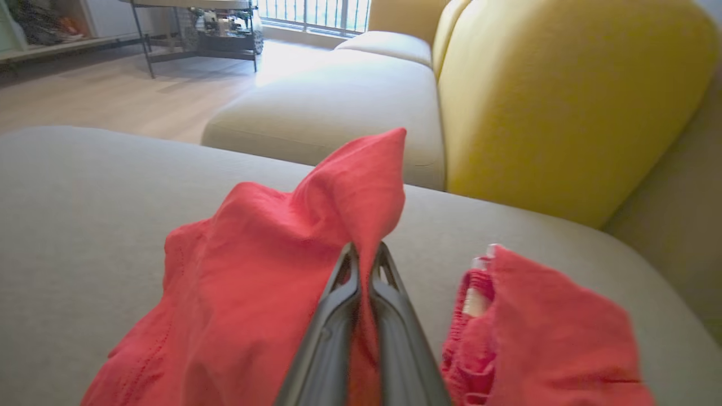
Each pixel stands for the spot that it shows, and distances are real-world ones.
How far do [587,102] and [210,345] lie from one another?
569 millimetres

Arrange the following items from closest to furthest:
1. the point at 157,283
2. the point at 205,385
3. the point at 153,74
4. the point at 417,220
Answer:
1. the point at 205,385
2. the point at 157,283
3. the point at 417,220
4. the point at 153,74

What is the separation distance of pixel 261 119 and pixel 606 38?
2.042 ft

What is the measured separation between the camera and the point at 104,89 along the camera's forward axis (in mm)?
1583

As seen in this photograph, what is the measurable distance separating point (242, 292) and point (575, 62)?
0.540 meters

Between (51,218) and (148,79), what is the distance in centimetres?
206.6

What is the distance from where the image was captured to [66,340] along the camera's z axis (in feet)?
0.633

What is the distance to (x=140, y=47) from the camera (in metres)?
2.372

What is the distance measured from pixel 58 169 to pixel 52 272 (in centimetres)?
21.1

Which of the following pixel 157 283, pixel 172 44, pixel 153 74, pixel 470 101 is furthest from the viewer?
pixel 172 44

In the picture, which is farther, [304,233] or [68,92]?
[68,92]

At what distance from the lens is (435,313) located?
24.7 cm

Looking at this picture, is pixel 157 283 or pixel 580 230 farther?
pixel 580 230

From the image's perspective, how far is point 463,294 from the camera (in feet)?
0.768

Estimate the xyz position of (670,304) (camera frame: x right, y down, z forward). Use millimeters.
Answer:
(376, 95, 320)

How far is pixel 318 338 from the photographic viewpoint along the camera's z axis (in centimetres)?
6.6

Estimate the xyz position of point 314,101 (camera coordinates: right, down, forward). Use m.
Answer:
(-0.119, -0.316, 0.706)

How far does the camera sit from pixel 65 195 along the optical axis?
0.305m

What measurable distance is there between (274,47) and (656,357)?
363.1cm

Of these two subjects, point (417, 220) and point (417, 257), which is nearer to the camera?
point (417, 257)

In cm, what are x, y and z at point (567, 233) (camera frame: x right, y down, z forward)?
(30.8, 1.1, 41.1)

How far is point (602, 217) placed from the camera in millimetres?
521

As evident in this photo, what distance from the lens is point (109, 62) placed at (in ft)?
6.477
